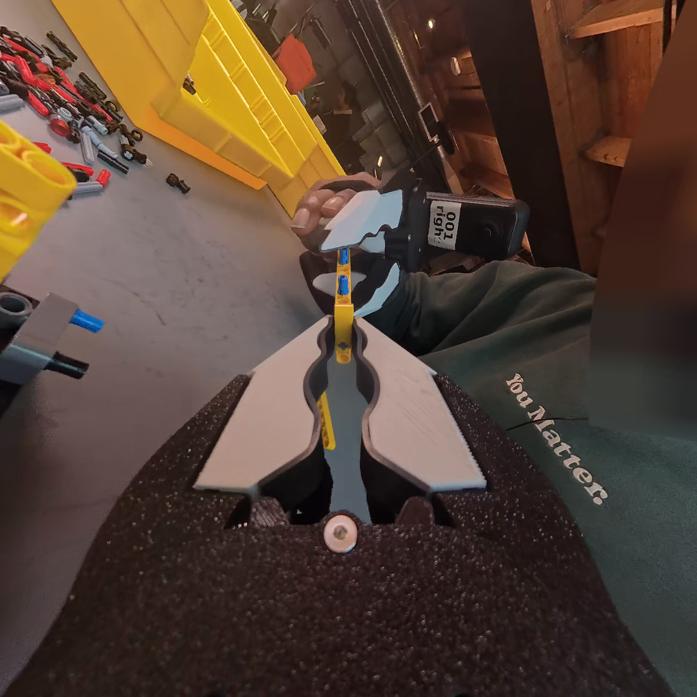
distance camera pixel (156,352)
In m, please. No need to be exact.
About 0.15 meters
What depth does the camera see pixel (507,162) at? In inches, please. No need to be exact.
About 146 inches
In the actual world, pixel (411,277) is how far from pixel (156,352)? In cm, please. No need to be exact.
About 42 centimeters
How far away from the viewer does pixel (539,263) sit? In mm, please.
About 4510 millimeters
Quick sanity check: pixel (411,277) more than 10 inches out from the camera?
Yes
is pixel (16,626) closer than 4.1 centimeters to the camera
No
